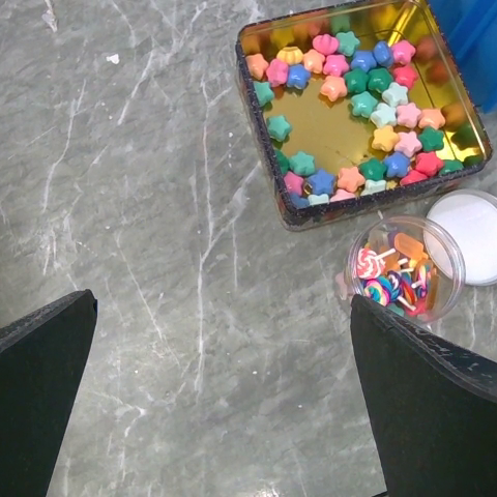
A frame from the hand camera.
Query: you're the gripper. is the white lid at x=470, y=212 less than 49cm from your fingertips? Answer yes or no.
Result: Yes
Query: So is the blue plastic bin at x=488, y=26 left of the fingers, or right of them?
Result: Right
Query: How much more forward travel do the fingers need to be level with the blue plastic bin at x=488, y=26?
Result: 28.5cm
